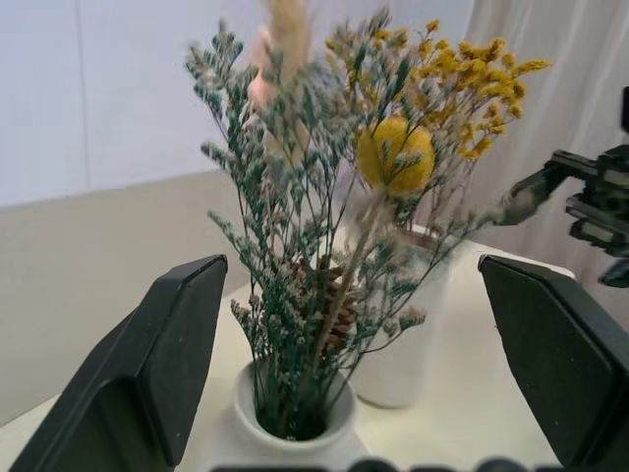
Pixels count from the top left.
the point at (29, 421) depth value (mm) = 271
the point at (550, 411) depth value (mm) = 75
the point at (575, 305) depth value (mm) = 71
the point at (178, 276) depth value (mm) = 80
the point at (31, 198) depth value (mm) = 558
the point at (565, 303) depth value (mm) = 71
